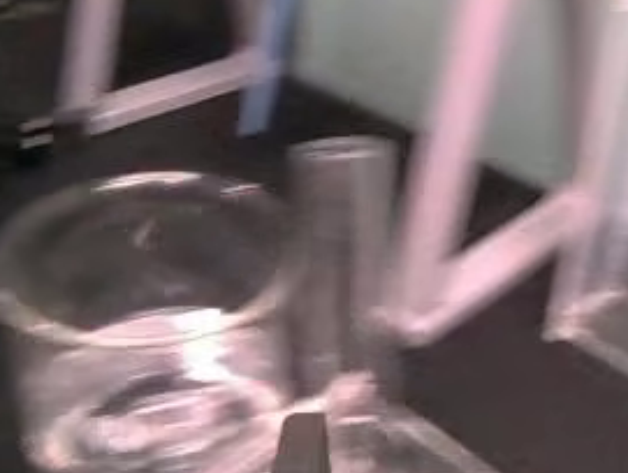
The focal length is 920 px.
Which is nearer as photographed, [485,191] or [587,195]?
[587,195]

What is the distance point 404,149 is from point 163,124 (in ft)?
0.54

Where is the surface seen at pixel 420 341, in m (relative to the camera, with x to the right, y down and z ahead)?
(0.052, 0.050, 0.440)

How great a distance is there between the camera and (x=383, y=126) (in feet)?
2.14

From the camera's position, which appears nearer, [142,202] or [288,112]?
[142,202]

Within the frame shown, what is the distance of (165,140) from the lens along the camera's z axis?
0.62 m

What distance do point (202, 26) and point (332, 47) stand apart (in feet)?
0.52

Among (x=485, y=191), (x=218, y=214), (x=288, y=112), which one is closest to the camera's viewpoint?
(x=218, y=214)

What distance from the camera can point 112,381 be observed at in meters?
0.27

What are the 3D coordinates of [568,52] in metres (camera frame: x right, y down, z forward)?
(0.130, -0.094, 0.449)

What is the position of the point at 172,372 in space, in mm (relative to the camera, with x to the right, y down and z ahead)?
(-40, 38, 273)

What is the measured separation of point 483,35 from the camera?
1.245ft

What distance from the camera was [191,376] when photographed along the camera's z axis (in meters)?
0.28

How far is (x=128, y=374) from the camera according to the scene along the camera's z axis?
0.27 meters

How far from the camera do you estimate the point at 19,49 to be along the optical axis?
712mm

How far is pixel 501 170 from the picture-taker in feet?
1.93

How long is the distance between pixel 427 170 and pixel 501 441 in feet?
0.41

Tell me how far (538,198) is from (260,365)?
32.6 centimetres

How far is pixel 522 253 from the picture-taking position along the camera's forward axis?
1.584 feet

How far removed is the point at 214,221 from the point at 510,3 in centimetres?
15.4

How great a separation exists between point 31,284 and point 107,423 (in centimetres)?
5.7

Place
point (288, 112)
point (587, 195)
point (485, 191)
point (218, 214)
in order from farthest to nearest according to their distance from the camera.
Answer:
point (288, 112) > point (485, 191) > point (587, 195) > point (218, 214)
